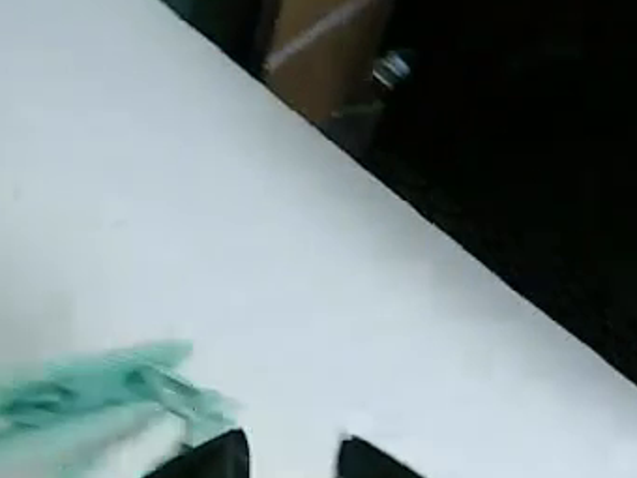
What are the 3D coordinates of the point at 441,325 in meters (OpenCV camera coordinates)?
(0.069, 0.048, 0.470)

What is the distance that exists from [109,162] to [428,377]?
0.210m

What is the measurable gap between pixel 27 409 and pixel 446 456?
0.205 metres

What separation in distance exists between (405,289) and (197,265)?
0.118m

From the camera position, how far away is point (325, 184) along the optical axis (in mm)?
506

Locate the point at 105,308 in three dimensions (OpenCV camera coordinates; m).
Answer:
(-0.105, 0.034, 0.416)

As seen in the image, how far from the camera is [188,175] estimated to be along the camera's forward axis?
0.481m

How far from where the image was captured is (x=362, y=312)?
1.509 ft

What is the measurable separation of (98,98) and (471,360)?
25.9cm

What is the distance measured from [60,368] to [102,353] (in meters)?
0.021

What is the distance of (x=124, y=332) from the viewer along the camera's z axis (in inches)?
16.16

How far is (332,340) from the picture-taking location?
0.443 meters

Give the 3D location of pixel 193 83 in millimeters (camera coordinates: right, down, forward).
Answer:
(-76, -94, 524)

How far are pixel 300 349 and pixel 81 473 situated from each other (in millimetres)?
128

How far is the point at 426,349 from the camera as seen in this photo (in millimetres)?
458

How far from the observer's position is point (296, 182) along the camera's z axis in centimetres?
50.1

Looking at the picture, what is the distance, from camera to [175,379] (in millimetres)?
400

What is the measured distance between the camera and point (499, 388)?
45.6 centimetres
